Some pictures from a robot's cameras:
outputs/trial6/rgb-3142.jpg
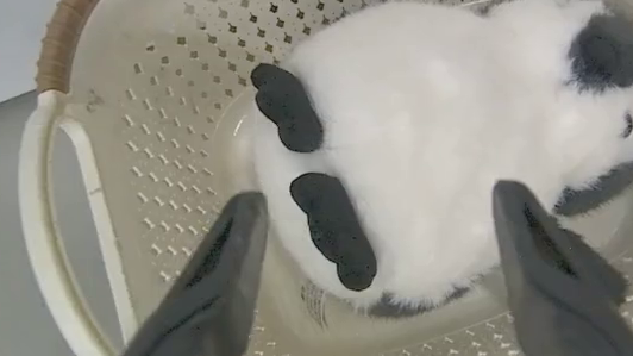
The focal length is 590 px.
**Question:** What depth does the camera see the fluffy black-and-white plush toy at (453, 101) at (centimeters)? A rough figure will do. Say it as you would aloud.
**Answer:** Twenty-four centimetres.

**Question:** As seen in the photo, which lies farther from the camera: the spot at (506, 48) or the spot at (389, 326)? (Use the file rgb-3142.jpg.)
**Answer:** The spot at (389, 326).

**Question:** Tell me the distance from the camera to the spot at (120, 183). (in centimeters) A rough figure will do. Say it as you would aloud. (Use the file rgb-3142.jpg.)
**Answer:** Twenty-six centimetres.

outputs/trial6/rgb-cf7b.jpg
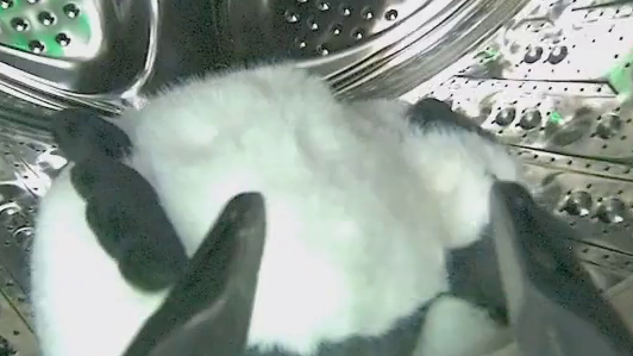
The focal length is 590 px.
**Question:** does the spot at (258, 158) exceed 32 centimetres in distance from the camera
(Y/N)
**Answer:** N.

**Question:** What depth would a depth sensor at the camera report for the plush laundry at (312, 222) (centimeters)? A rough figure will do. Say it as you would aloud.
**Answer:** Fifteen centimetres.

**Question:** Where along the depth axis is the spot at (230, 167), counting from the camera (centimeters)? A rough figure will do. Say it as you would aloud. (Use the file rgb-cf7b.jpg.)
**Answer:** Fifteen centimetres.

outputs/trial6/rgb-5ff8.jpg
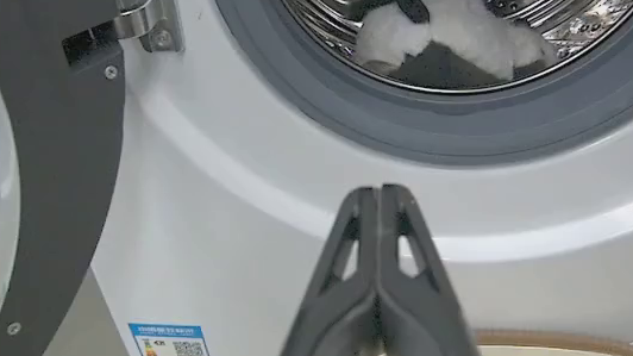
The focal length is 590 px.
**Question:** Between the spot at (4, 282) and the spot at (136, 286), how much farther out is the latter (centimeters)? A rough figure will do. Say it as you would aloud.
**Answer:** Twenty-seven centimetres.

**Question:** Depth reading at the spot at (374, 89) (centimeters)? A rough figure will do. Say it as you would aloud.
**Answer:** Forty-six centimetres.

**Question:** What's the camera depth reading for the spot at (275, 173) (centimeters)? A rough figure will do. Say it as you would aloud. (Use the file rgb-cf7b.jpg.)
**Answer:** Fifteen centimetres.

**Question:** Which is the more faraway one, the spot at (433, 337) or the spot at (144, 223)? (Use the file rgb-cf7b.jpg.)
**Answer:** The spot at (433, 337).

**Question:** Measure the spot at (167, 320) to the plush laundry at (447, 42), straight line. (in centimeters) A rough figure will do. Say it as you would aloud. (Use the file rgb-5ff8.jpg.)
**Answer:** Thirty-five centimetres.

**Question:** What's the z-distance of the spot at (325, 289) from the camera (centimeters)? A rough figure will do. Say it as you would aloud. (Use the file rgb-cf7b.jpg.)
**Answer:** Fifteen centimetres.

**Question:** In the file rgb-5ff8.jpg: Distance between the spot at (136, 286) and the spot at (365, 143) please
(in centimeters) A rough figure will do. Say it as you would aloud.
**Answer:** Twenty-four centimetres.

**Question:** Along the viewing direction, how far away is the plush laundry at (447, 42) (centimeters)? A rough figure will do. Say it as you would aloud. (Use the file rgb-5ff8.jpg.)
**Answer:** Forty-nine centimetres.

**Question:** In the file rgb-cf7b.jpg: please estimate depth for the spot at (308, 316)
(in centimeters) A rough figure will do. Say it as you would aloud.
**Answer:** Fifteen centimetres.

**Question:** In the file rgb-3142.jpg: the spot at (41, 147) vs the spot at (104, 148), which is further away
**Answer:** The spot at (104, 148).

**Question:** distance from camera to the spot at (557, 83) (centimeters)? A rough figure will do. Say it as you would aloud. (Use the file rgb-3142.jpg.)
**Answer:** Twenty-six centimetres.

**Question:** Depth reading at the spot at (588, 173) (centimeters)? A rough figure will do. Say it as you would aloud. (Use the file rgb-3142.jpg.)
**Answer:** Twenty-seven centimetres.

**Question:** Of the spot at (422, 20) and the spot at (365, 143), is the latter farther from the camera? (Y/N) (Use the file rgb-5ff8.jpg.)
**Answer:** N.

